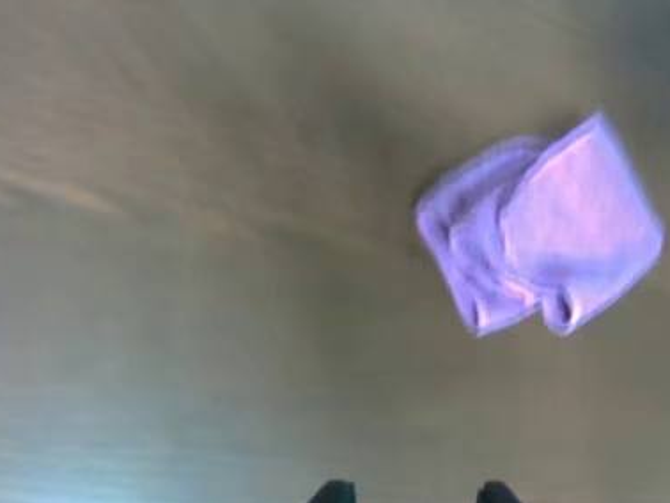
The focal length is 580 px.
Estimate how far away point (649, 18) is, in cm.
48.4
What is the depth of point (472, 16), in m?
0.427
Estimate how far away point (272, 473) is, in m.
0.328
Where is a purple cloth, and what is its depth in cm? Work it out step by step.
Position in the image: (537, 222)
Endpoints: (498, 146), (586, 322)
Apparent size = √((586 − 498)² + (322 − 146)²) = 197 px
Physical size ≈ 13.8 cm
Distance from the camera = focal length × physical size / apparent size = 580 × 13.8 / 197 = 40.6 cm
